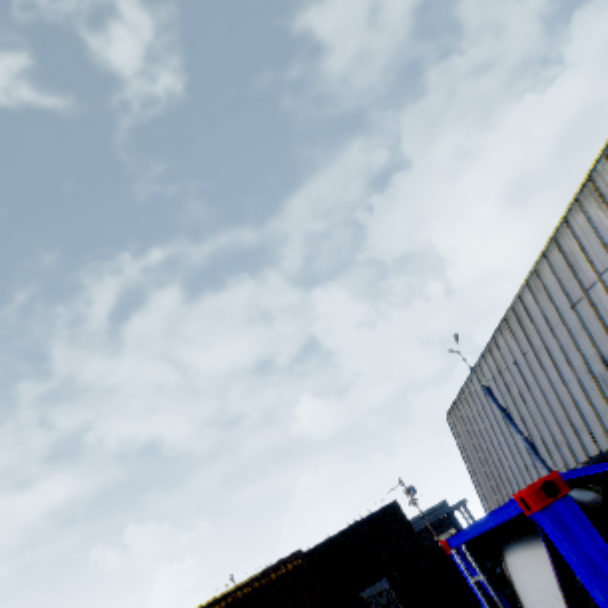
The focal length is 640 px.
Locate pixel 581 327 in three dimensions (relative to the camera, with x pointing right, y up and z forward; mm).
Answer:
(12011, -1062, 29743)

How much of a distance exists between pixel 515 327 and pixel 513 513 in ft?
112

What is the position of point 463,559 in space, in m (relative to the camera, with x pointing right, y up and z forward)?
(1.43, -2.36, 6.09)

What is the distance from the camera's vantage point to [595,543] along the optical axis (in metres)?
3.63

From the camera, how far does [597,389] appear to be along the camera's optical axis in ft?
98.4

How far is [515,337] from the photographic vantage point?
36.9m

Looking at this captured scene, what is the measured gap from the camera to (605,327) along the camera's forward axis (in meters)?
27.7

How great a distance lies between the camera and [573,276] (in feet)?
94.7

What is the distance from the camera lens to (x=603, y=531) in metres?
3.75

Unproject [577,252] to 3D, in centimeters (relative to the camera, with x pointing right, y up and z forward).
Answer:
(1125, 218, 2824)

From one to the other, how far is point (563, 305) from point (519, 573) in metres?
27.6

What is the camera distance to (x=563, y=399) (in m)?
33.5

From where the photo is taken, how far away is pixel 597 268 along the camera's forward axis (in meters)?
27.1

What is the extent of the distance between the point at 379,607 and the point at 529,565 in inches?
615

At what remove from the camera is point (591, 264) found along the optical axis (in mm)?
27365

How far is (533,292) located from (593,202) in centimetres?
794
